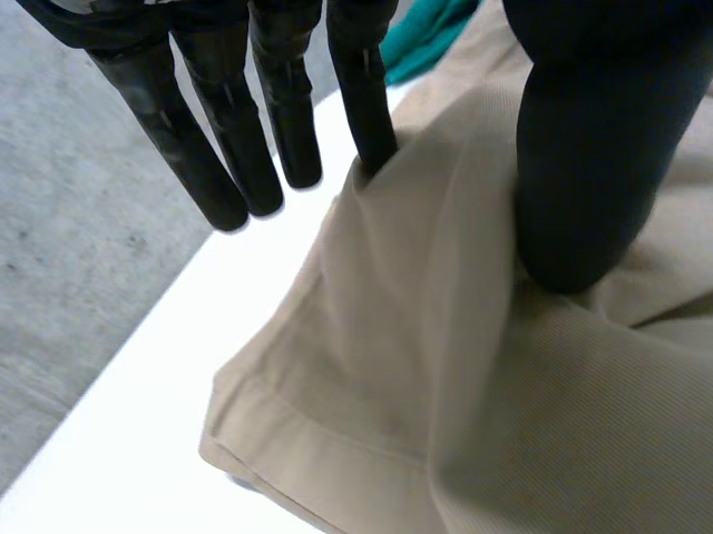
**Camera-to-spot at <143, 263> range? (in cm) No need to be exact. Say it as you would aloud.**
Fifty-seven centimetres.

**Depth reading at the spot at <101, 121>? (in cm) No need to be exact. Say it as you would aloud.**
Fifty-four centimetres.

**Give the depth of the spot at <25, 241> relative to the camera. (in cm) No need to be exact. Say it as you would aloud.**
Forty-eight centimetres.

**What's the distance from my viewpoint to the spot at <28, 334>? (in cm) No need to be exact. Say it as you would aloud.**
Forty-eight centimetres.

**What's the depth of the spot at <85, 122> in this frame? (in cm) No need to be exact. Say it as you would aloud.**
Fifty-three centimetres.

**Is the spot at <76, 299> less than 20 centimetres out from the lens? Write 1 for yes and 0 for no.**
0

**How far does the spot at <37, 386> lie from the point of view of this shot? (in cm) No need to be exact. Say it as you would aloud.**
Forty-eight centimetres.

